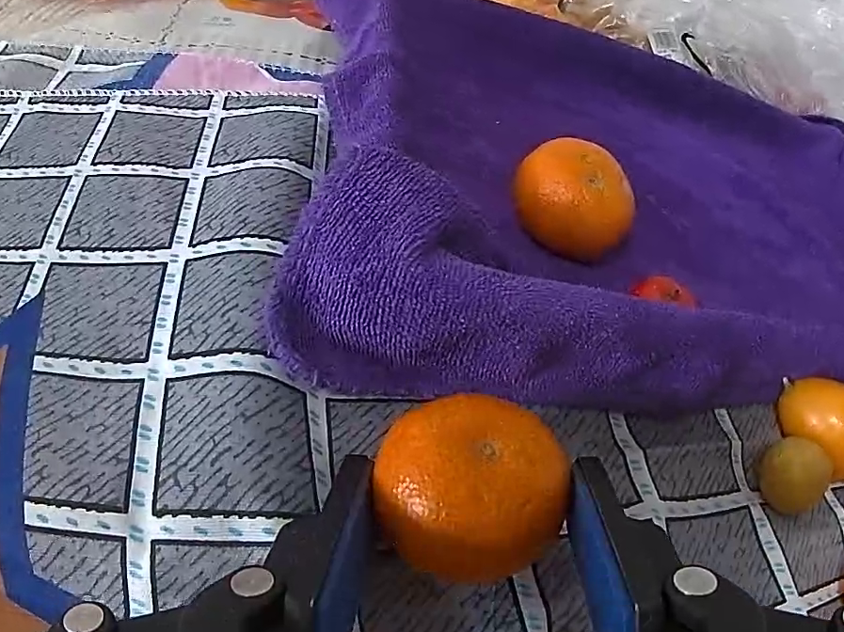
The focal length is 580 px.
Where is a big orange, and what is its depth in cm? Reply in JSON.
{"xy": [472, 486], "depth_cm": 9.9}
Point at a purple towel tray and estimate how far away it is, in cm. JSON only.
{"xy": [435, 331], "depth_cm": 13.0}
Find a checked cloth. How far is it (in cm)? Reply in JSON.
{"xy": [105, 331], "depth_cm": 12.3}
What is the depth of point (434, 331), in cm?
13.0
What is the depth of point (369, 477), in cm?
10.5
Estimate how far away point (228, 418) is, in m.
0.119
